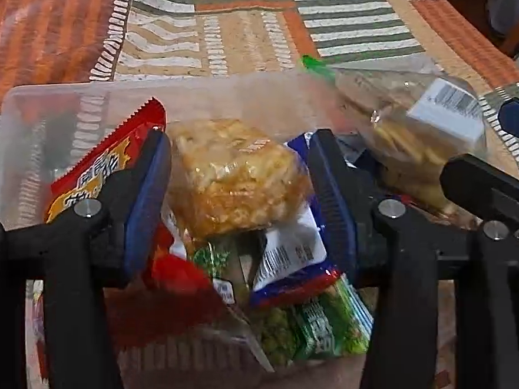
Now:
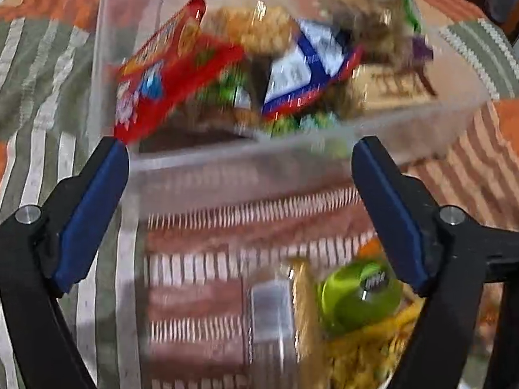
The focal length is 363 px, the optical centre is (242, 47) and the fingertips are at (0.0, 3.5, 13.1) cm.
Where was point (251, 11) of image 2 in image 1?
[242, 172]
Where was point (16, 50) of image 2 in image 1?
out of view
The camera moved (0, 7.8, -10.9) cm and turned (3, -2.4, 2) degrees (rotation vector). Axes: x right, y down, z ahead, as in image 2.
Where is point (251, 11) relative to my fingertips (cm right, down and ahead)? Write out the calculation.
In image 1: (242, 172)
Lens distortion: small
Corrected for the turn = (242, 172) rotated by (-3, 2.4, -2) degrees = (262, 193)
Parallax in y = 193 - 11 = 182 px
Pixels from centre = 193 - 47 = 146 px
Depth = (focal length × move down - pixels from centre × move ahead) / parallax = (363 × 7.8 - 146 × (-10.9)) / 182 = (2831.4 - (-1591.4)) / 182 = 4422.8 / 182 = 24.3 cm
Right of the camera = (x - centre x) × depth / focal length = (251 - 242) × 24.3 / 363 = 0.6 cm
Down from the camera = (y - centre y) × depth / focal length = (11 - 47) × 24.3 / 363 = -2.4 cm
From the fingertips = (right, down, depth) - fingertips = (0.6, -2.4, 24.3) - (0.0, 3.5, 13.1) = (0.6, -5.9, 11.2) cm
Would closing now pinch that exact spot? no
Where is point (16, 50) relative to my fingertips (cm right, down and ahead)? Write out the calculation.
In image 1: out of view, so can't triangulate
Depth ≈ 27.1 cm
Right of the camera ≈ -19.6 cm
Down from the camera ≈ 0.3 cm
From the fingertips = (right, down, depth) - fingertips = (-19.6, 0.3, 27.1) - (0.0, 3.5, 13.1) = (-19.6, -3.2, 14.0) cm
Would closing now pinch that exact spot? no
